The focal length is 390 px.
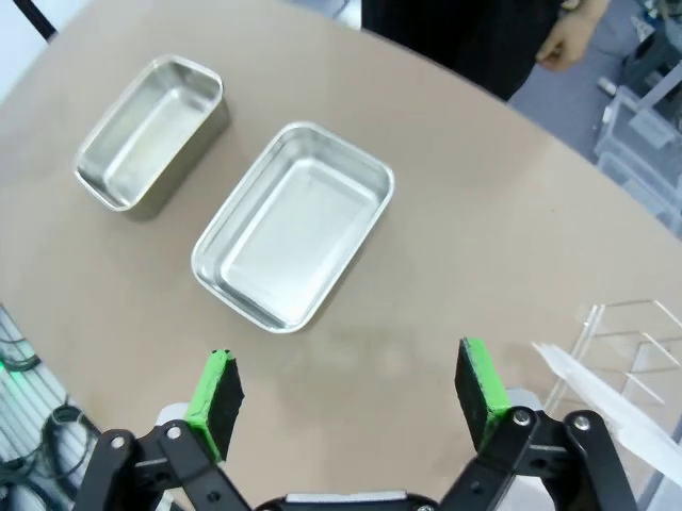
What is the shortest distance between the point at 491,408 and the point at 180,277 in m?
0.367

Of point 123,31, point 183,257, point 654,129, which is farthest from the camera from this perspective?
point 654,129

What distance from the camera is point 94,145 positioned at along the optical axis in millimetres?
385

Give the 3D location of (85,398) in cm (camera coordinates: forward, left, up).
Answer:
(36.8, 30.2, -15.9)

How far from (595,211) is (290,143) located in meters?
0.357

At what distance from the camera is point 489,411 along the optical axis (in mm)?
96

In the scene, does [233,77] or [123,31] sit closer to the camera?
[233,77]

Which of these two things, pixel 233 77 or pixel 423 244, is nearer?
pixel 423 244

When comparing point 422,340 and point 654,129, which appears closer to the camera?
point 422,340

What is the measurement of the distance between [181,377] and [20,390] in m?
0.462

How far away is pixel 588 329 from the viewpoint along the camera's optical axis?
0.361 meters

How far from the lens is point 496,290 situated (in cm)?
37.6

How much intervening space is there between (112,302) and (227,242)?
0.526ft

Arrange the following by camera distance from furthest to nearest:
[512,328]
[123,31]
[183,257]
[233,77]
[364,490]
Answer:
1. [123,31]
2. [233,77]
3. [183,257]
4. [512,328]
5. [364,490]

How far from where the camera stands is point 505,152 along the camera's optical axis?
407 mm

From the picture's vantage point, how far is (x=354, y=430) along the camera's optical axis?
0.354 metres

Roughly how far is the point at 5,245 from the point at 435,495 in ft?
2.134

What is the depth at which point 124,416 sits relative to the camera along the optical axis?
1.191 feet

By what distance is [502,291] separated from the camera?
37.5 cm

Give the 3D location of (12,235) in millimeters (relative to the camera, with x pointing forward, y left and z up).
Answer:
(419, 483, 41)

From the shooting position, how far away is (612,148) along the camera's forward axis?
1.307 m

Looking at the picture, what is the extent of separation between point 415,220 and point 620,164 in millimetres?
1403

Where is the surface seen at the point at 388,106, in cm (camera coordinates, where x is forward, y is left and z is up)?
(42.4, -5.4, 18.2)
